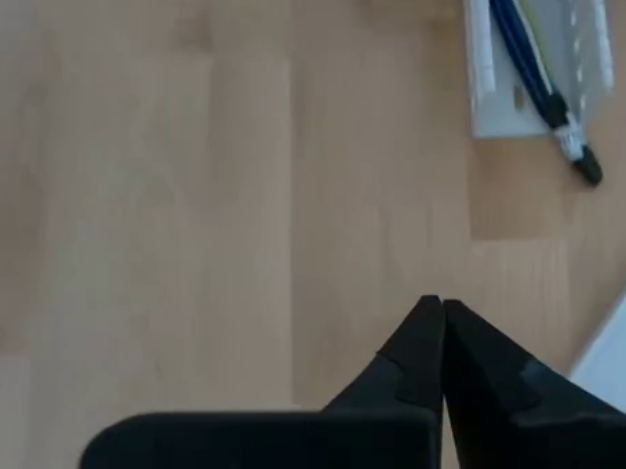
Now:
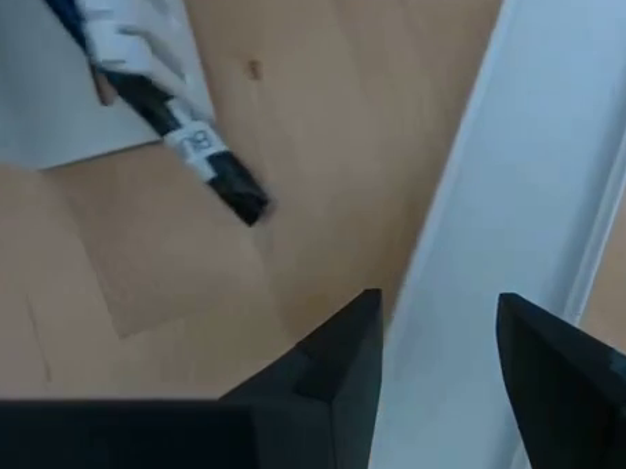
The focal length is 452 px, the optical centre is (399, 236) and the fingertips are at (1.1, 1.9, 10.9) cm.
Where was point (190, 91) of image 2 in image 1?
[582, 110]
